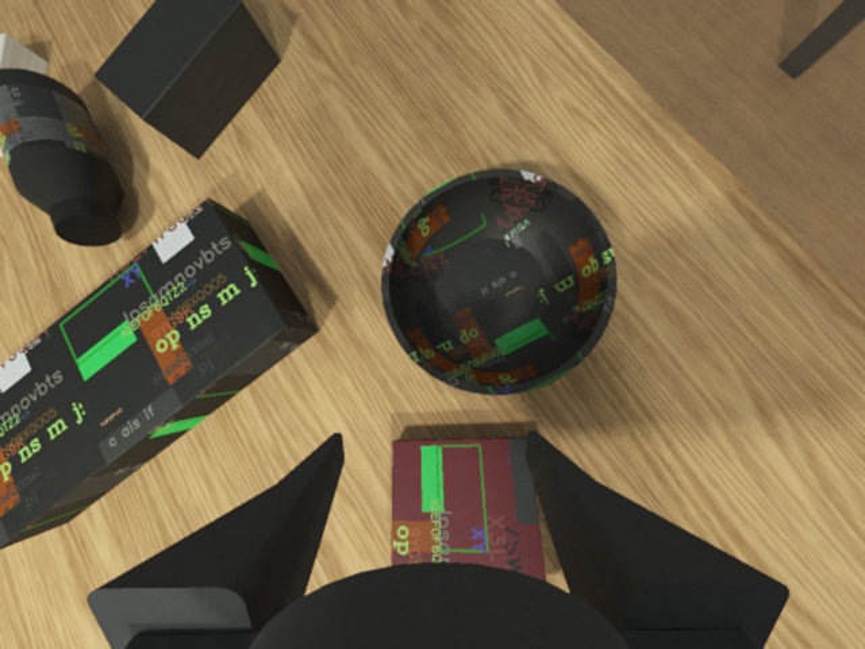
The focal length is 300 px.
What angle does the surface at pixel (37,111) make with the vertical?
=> 48°
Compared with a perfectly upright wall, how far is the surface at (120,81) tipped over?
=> 90°
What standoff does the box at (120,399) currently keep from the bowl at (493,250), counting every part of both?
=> 5.3 cm
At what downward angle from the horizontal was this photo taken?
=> 79°
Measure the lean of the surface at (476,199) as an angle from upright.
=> 22°
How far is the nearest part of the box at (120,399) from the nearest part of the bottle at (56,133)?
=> 4.4 cm
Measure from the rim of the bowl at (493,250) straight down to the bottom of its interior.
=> 3.3 cm
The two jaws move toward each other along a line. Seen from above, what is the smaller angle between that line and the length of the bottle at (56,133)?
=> 59°
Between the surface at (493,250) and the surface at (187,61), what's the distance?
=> 21.7 cm
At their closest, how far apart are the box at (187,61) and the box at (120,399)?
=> 6.6 cm
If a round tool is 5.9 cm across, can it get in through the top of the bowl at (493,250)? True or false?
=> True
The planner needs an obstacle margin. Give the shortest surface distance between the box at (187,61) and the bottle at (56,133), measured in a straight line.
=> 3.3 cm
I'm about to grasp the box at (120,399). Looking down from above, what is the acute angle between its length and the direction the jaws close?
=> 35°
